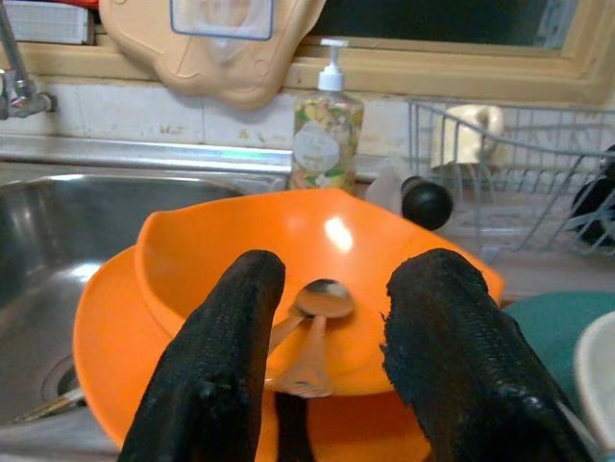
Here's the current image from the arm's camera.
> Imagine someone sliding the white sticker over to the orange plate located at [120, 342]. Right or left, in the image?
Left
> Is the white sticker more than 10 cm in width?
No
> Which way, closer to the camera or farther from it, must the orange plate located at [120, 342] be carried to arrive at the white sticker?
Farther
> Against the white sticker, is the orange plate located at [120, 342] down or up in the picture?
Down
